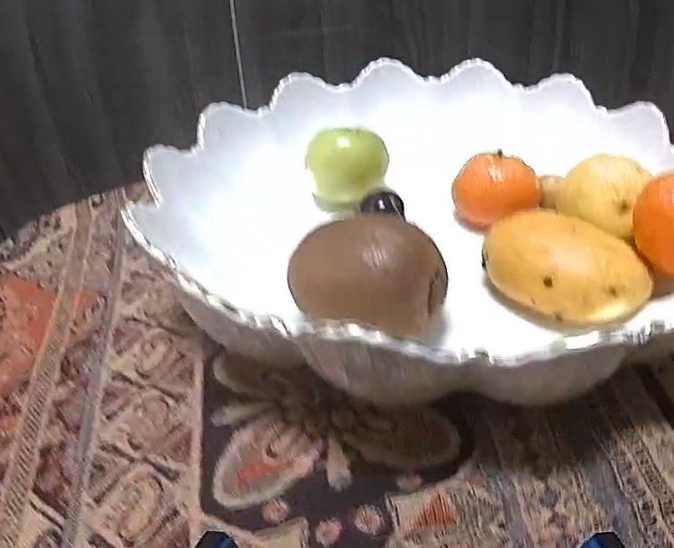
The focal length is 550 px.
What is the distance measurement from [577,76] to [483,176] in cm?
52.5

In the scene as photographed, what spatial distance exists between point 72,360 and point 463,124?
27.3 centimetres

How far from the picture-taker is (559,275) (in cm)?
20.5

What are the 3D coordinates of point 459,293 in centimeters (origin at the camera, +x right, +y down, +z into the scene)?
(5.6, 0.8, 24.6)

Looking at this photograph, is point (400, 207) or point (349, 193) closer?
point (400, 207)

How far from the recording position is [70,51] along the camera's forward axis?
60.8 cm

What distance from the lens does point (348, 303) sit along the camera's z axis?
19.3 cm

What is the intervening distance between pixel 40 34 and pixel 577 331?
704mm

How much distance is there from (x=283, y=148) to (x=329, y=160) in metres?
0.046

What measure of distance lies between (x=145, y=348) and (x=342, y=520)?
131mm

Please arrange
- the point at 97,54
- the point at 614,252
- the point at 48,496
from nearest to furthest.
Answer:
the point at 48,496 < the point at 614,252 < the point at 97,54

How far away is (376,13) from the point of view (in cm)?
65.9

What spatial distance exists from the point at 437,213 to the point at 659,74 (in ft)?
1.328

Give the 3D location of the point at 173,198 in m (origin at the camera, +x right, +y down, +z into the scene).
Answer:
(-0.078, -0.039, 0.254)

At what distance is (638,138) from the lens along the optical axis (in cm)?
27.6

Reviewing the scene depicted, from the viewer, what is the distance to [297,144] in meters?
0.336

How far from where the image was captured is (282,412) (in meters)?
0.203

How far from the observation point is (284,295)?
0.253 meters

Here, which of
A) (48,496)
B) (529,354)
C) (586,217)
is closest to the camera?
(529,354)

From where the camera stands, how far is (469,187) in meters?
0.277

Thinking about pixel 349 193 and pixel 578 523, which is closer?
pixel 578 523

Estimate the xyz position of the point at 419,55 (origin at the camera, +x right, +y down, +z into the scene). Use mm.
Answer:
(102, -303, 699)

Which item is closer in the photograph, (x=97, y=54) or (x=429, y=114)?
(x=429, y=114)
